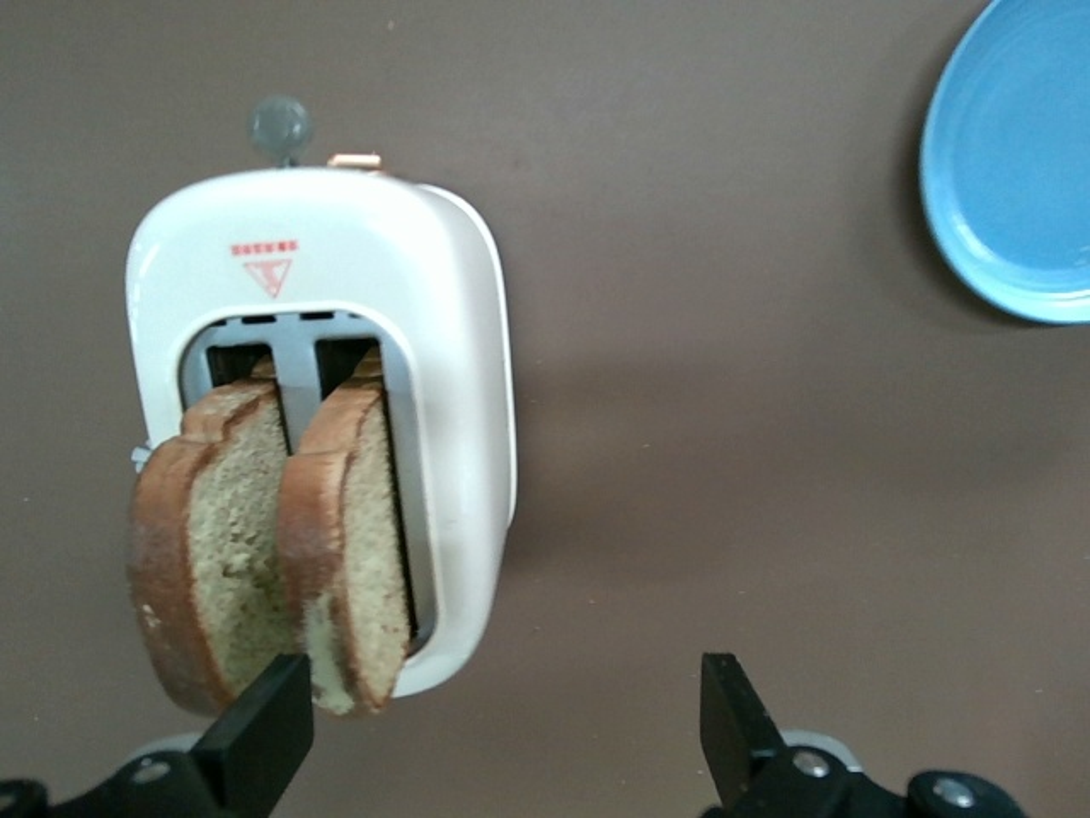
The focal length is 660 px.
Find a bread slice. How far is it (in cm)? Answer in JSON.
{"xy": [338, 529], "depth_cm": 19.2}
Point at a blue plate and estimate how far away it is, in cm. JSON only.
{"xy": [1005, 161], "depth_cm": 37.2}
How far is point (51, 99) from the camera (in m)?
0.37
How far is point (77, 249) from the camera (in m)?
0.39
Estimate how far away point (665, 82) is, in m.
0.37
